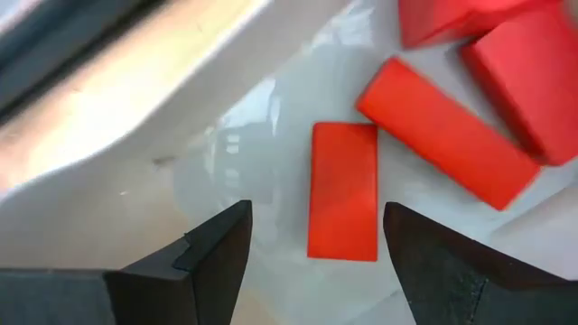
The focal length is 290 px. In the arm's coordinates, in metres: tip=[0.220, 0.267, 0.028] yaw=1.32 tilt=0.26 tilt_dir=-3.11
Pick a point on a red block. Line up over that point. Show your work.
Red block: at (343, 190)
Going straight down, the gripper lands at: (317, 199)
Error right in the picture ~ 0.011 m
Error up in the picture ~ 0.004 m
Picture right, in the arm's axes = (cos(yaw), sin(yaw)) = (cos(1.32), sin(1.32)) = (0.248, 0.969)
Picture up, in the arm's axes = (-sin(yaw), cos(yaw)) = (-0.969, 0.248)
Move = error right * picture right + error up * picture up = 0.011 * (0.248, 0.969) + 0.004 * (-0.969, 0.248) = (-0.001, 0.012) m
New position = tip + move = (0.220, 0.267) + (-0.001, 0.012) = (0.219, 0.279) m
Distance to move = sqrt((-0.001)**2 + 0.012**2) = 0.012 m
Already lined up (within 0.02 m)? 0.012 < 0.02, so yes
